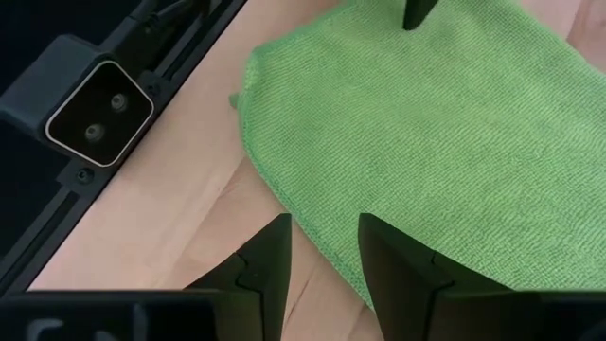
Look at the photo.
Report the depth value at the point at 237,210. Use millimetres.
Around 162 millimetres.
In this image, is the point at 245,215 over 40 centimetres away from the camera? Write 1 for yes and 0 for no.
0
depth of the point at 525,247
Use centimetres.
The depth is 15.7 centimetres.
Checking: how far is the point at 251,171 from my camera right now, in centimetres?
16.9 centimetres from the camera.
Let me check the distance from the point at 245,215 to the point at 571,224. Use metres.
0.172 metres
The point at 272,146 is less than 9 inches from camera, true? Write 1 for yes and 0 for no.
1
